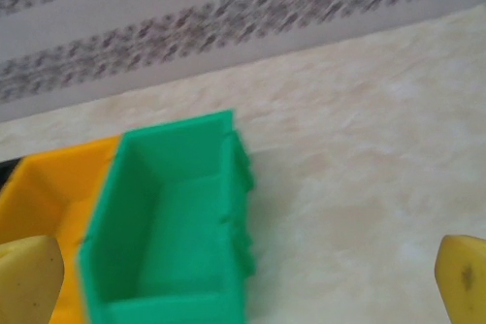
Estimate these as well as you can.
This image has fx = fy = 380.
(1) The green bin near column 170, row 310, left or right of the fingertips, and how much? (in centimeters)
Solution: 5.5 centimeters to the left, approximately.
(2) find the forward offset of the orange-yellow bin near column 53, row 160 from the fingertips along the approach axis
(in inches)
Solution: The orange-yellow bin near column 53, row 160 is 10.5 inches ahead.
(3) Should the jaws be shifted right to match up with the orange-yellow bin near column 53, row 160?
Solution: no
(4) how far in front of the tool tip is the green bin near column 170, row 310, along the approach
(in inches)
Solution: Roughly 4.4 inches.
